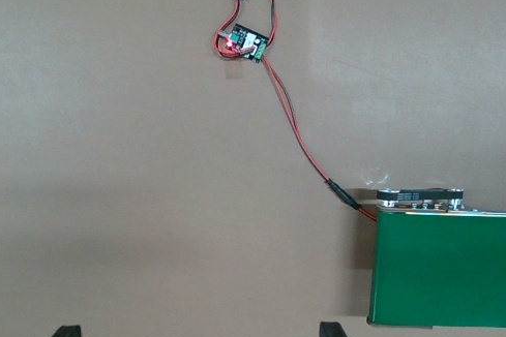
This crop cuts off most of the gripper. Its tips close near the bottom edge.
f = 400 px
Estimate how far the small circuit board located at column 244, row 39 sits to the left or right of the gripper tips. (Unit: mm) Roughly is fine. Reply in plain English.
I need to move sideways to line up with the small circuit board located at column 244, row 39, and the move is 30 millimeters right.
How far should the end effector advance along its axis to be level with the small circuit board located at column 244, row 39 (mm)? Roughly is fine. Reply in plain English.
For the fingertips to be even with the small circuit board located at column 244, row 39, the arm must advance 381 millimeters.
